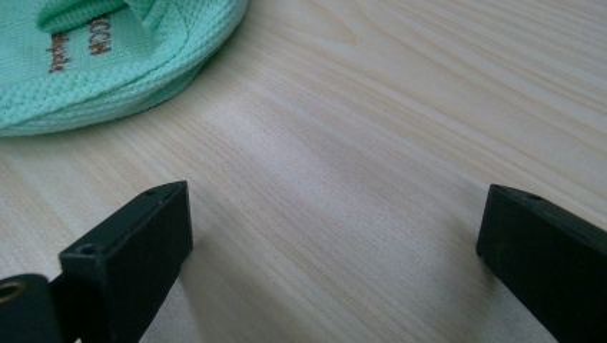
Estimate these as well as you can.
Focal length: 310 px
Need depth of the spot at pixel column 474, row 76 from the camera. Use millimetres.
Answer:
About 132 mm
Figure out the depth difference between the spot at pixel column 348, row 93 and the closer spot at pixel column 360, row 310
Use millimetres.
Answer:
About 38 mm
Work out how much farther the spot at pixel column 338, row 43 lies from the camera than the spot at pixel column 73, row 207 does. Use millimetres.
Answer:
About 36 mm
